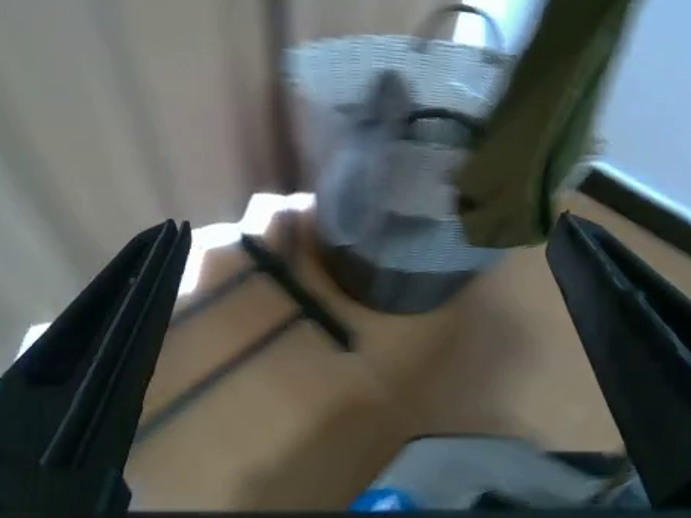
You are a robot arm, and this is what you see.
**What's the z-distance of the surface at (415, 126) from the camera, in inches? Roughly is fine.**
26 in

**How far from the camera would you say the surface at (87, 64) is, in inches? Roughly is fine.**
25 in

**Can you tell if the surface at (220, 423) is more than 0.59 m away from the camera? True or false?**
true

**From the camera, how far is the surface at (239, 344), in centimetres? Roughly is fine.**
98 cm

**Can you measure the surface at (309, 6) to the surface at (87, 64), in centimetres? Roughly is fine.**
42 cm

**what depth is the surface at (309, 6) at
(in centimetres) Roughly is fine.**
89 cm

